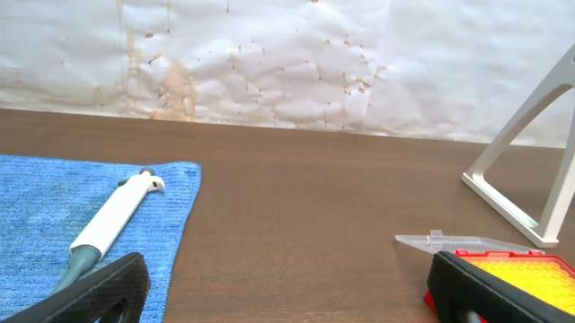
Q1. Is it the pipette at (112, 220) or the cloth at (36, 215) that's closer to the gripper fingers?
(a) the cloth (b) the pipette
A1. b

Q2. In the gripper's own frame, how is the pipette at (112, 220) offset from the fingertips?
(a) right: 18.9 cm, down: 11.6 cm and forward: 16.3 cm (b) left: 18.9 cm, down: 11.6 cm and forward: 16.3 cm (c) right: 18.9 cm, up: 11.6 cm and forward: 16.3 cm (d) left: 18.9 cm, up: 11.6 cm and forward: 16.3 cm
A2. b

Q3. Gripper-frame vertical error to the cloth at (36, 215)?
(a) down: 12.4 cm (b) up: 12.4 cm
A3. a

